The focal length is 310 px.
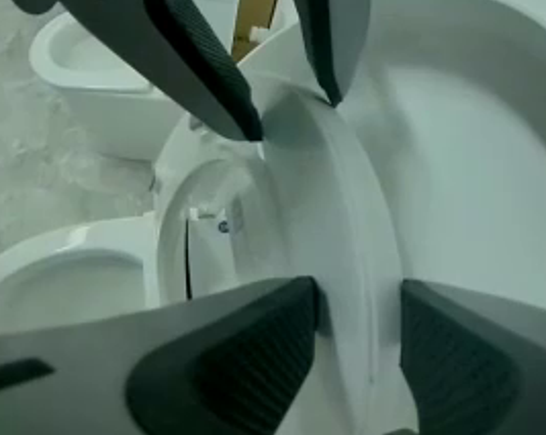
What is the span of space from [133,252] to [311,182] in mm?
562

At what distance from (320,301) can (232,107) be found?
88 mm

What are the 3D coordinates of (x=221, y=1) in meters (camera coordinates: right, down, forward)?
(-0.123, -0.409, 0.518)

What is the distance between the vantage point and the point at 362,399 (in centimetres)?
12.1

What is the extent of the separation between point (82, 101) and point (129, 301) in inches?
20.96

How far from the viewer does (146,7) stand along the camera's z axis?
0.086m

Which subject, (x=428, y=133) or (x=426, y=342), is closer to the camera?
(x=426, y=342)

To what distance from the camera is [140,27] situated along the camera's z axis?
0.092 metres

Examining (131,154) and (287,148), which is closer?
(287,148)

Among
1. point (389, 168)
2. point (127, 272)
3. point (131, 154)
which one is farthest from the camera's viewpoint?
point (131, 154)

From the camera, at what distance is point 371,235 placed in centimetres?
11.8

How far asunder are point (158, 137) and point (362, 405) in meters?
1.002

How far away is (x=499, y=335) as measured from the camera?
60mm

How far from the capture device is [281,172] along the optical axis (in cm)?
14.7

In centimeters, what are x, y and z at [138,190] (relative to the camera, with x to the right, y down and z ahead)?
(-46.3, -7.6, 107.7)

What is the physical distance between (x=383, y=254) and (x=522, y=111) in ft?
0.311

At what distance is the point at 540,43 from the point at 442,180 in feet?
0.305

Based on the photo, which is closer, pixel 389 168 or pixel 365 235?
pixel 365 235

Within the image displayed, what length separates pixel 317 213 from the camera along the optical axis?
5.18 inches

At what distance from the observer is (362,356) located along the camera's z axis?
0.383 ft

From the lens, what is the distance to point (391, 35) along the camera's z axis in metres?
0.159

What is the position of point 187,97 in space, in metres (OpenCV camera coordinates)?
(-0.036, -0.046, 0.120)

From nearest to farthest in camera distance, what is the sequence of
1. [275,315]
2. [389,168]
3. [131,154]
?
[275,315], [389,168], [131,154]
